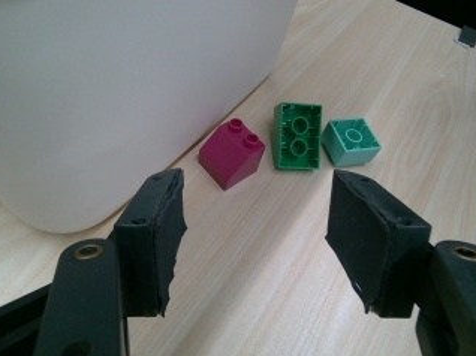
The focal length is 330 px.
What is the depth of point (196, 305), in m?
0.182
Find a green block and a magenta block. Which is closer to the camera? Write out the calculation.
Green block: at (298, 135), depth ≈ 24.2 cm
Magenta block: at (234, 154), depth ≈ 21.6 cm
Comparison: 21.6 < 24.2
Closer: magenta block
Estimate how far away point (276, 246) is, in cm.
21.0
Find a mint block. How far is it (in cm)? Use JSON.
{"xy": [352, 141], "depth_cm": 24.4}
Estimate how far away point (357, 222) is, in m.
0.087
